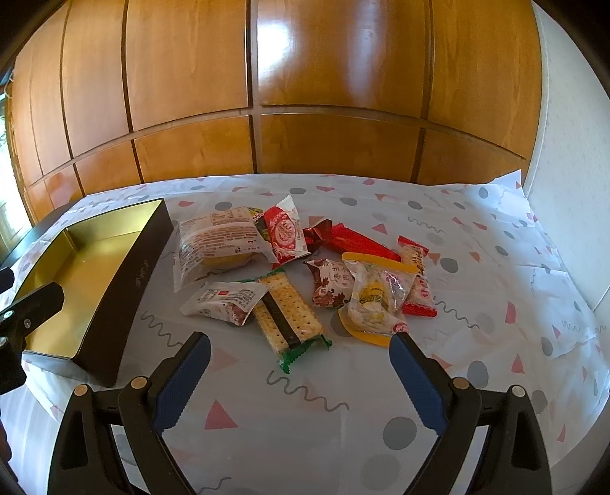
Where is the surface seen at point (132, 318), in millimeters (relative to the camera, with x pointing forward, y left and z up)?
(200, 180, -57)

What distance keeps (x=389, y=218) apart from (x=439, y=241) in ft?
0.30

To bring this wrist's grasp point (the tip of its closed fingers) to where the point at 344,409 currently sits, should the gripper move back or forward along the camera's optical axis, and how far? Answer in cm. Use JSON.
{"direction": "forward", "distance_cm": 2.2}

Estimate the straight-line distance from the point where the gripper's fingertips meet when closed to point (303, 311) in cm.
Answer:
7.6

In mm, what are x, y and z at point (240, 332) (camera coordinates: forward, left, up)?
(206, 55, -62)

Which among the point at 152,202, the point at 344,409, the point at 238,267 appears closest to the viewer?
the point at 344,409

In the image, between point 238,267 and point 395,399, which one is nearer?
point 395,399

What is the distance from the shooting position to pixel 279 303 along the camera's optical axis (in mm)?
213

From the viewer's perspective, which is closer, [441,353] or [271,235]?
[441,353]

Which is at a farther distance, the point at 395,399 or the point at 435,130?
the point at 435,130

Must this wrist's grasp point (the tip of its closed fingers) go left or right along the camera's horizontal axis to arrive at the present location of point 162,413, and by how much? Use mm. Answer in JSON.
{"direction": "left", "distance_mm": 47}

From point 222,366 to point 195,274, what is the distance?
10.3cm

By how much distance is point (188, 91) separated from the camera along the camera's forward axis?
0.40m

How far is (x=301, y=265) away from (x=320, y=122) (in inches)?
14.20

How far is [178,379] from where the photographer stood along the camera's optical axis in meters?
0.07

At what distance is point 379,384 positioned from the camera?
0.544 ft

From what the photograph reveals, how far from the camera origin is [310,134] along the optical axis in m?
0.47

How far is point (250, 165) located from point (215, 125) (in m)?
0.14

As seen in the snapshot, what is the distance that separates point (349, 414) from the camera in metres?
0.15

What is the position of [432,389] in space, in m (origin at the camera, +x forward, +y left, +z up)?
(0.064, -0.046, -0.043)

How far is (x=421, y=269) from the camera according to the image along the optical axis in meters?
0.24

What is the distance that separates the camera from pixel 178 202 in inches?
16.26

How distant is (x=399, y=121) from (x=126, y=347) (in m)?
0.61

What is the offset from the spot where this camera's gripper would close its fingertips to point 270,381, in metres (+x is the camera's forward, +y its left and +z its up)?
(0.042, 0.025, -0.056)

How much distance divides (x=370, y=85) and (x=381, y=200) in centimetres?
26.2

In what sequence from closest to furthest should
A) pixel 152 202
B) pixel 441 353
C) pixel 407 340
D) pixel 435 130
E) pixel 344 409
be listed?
pixel 407 340, pixel 344 409, pixel 441 353, pixel 152 202, pixel 435 130

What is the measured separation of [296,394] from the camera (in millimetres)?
162
